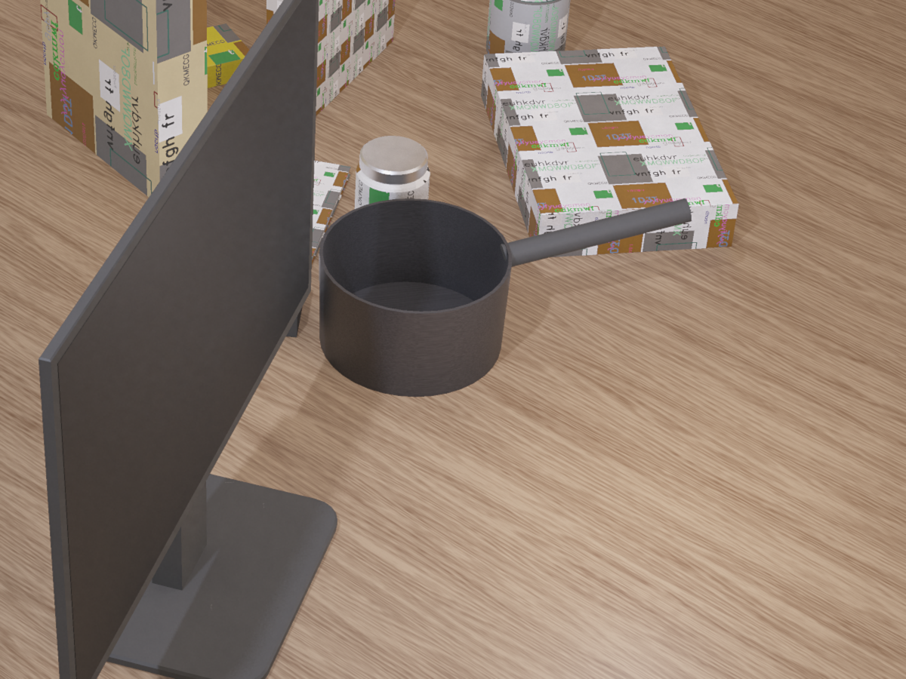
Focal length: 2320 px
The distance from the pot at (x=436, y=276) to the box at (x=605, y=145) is 0.24 metres.
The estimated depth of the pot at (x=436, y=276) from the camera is 2.15 metres.
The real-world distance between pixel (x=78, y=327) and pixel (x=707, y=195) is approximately 0.93 metres.
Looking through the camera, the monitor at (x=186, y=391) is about 1.67 metres away.
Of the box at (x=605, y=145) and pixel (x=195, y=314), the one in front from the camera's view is pixel (x=195, y=314).
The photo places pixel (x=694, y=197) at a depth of 2.21 metres.
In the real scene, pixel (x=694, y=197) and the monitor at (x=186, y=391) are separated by 0.70 metres, point to point.
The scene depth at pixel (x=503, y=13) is 2.42 metres.
